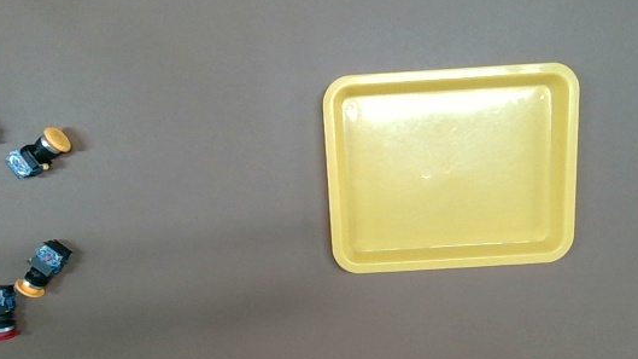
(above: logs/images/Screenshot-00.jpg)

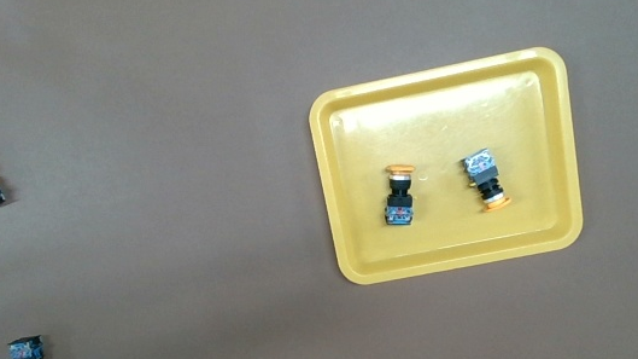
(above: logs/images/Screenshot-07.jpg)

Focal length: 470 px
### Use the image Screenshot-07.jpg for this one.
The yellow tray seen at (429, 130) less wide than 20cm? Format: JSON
{"answer": false}

